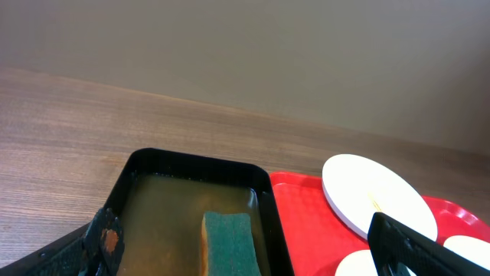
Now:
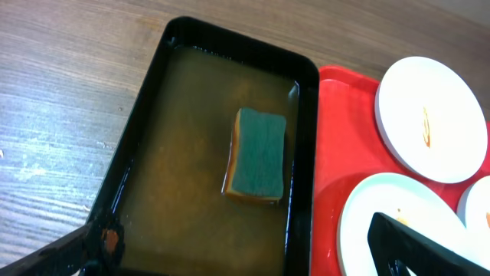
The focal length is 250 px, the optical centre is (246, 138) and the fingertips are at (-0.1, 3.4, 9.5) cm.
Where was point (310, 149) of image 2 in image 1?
[280, 239]
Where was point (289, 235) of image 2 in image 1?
out of view
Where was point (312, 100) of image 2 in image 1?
[270, 200]
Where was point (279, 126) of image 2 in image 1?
[244, 221]
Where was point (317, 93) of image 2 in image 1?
[272, 194]
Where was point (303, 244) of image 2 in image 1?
out of view
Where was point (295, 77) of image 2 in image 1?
[250, 185]
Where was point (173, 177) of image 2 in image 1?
out of view
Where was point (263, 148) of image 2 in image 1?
[233, 246]
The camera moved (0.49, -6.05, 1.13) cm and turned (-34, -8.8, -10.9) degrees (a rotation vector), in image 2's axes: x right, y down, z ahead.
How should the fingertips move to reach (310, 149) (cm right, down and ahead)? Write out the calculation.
In image 1: (280, 239)
Lens distortion: small
Without the rotation = (280, 239) rotated by (34, 8.8, 10.9) degrees = (313, 94)
Shift in y = 94 - 149 = -55 px
Pixels from centre = 94 - 138 = -44 px
Depth = (focal length * move down - pixels from centre * move ahead) / shift = (250 * (-6.05) - (-44) * 1.13) / (-55) = (-1512.5 - (-49.72)) / (-55) = -1462.78 / (-55) = 26.6 cm
Right of the camera = (x - centre x) * depth / focal length = (310 - 246) * 26.6 / 250 = 6.8 cm
Down from the camera = (y - centre y) * depth / focal length = (149 - 138) * 26.6 / 250 = 1.2 cm
Offset = (right, down, depth) - fingertips = (6.8, 1.2, 26.6) - (-0.1, 3.4, 9.5) = (6.9, -2.2, 17.1) cm
If I closed now, would that point be between the fingertips? no
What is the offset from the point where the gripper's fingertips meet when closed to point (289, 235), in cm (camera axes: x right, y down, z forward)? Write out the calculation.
In image 1: out of view, so can't triangulate
Estimated depth ~ 25.2 cm
Right of the camera = (x - centre x) * depth / focal length = (289 - 246) * 25.2 / 250 = 4.3 cm
Down from the camera = (y - centre y) * depth / focal length = (235 - 138) * 25.2 / 250 = 9.8 cm
Offset = (right, down, depth) - fingertips = (4.3, 9.8, 25.2) - (-0.1, 3.4, 9.5) = (4.4, 6.4, 15.7) cm
If I closed now, would that point be between the fingertips? no
